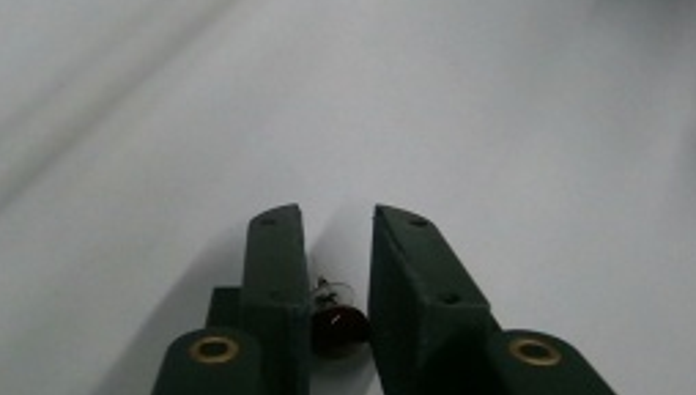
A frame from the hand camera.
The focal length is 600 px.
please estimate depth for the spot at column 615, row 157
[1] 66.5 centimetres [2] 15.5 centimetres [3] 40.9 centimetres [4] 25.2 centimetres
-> [2] 15.5 centimetres
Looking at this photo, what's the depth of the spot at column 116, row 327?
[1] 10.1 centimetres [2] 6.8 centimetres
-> [1] 10.1 centimetres
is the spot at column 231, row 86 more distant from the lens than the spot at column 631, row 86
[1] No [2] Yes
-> [1] No
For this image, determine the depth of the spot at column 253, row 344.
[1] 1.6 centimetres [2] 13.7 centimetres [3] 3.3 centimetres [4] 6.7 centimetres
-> [4] 6.7 centimetres
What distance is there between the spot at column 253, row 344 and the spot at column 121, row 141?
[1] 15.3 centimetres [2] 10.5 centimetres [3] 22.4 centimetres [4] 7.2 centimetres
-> [4] 7.2 centimetres
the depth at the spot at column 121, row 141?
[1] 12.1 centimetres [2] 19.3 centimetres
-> [1] 12.1 centimetres
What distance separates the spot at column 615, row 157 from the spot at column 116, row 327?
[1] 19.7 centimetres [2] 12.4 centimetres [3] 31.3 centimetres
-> [2] 12.4 centimetres
